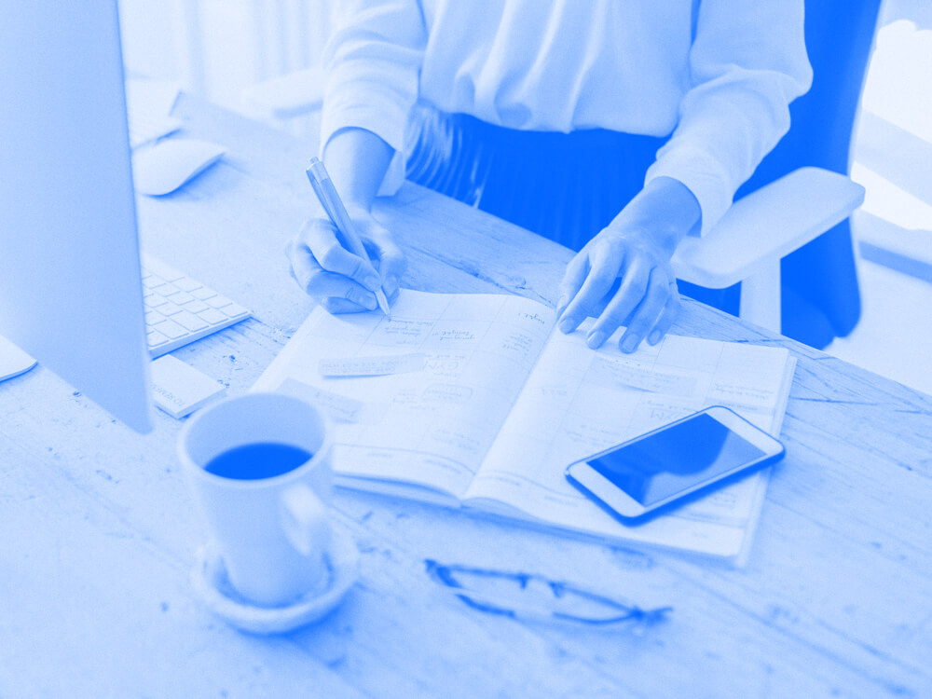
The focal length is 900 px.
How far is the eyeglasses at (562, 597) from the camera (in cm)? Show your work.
Edges: (425, 568), (671, 611)
Physical size ~ 15.3 cm
Size in the image = sqrt((671 - 425)**2 + (611 - 568)**2) = 250 px
Distance = focal length * physical size / size in the image = 900 * 15.3 / 250 = 55.1 cm
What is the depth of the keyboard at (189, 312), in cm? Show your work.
Edges: (144, 311), (249, 312)
Physical size ~ 9.7 cm
Size in the image = sqrt((249 - 144)**2 + (312 - 311)**2) = 105 px
Distance = focal length * physical size / size in the image = 900 * 9.7 / 105 = 83.1 cm
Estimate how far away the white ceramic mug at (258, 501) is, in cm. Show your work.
Edges: (254, 393), (254, 605)
Physical size ~ 11.9 cm
Size in the image = 605 - 393 = 212 px
Distance = focal length * physical size / size in the image = 900 * 11.9 / 212 = 50.5 cm
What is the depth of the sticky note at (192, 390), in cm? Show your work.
Edges: (150, 362), (215, 399)
Physical size ~ 6.0 cm
Size in the image = sqrt((215 - 150)**2 + (399 - 362)**2) = 75 px
Distance = focal length * physical size / size in the image = 900 * 6.0 / 75 = 72.0 cm
